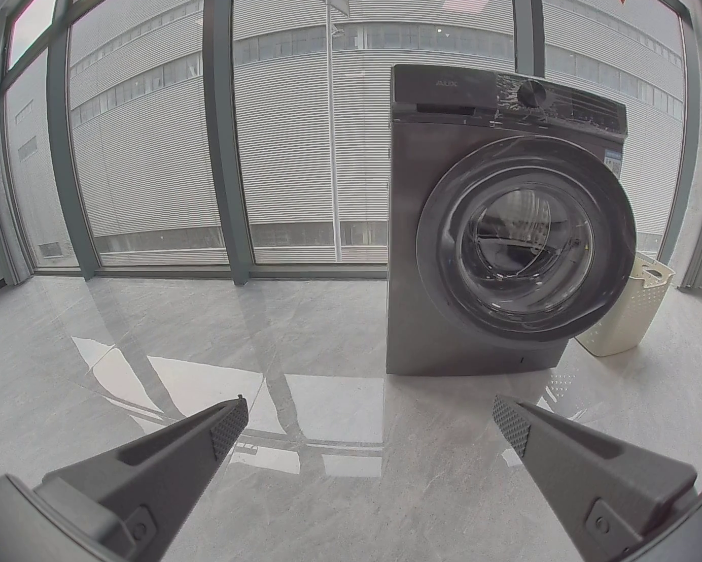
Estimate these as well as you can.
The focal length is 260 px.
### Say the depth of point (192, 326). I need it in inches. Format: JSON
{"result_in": 42.3}

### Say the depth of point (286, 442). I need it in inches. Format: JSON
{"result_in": 24.4}

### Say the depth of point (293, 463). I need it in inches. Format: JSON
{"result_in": 22.4}

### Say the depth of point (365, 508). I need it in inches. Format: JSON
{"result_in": 18.4}

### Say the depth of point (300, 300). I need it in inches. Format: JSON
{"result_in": 49.1}

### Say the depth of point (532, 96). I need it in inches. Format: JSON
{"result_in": 15.2}

